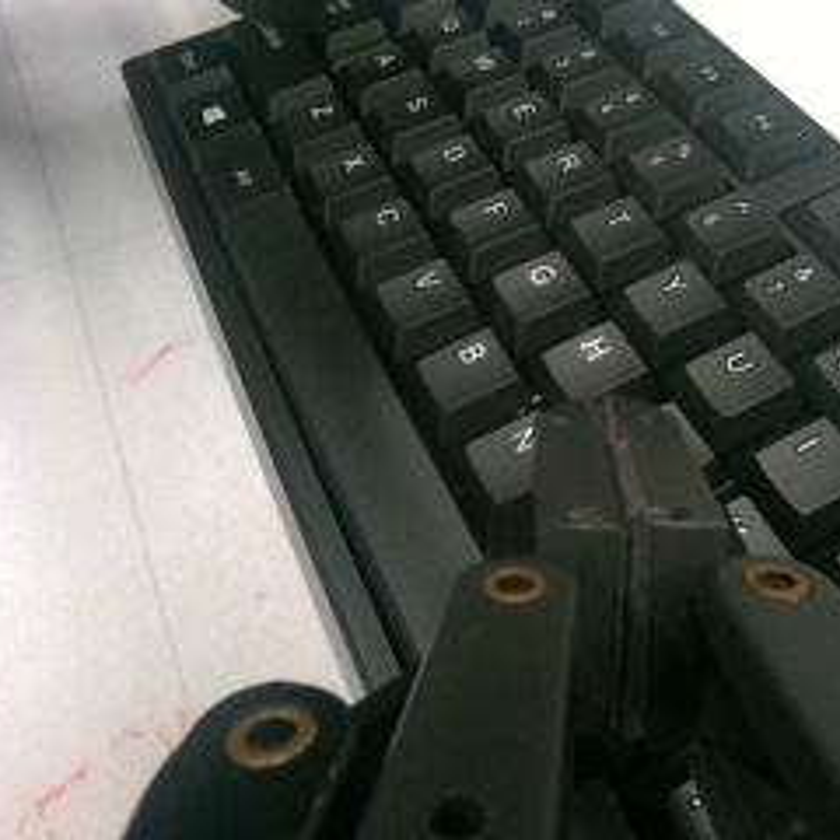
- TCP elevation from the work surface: 1.0 inches
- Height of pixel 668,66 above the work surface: 0.7 inches
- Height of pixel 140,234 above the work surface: 0.0 inches
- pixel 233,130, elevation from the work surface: 0.7 inches
